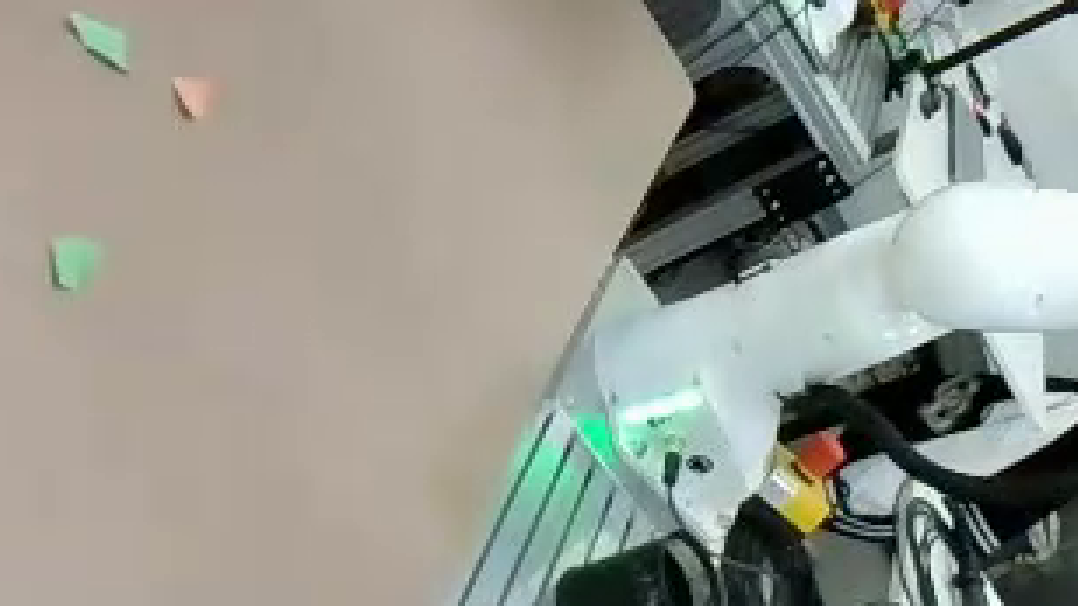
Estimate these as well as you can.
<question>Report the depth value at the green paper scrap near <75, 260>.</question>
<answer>The depth is 481 millimeters.</answer>
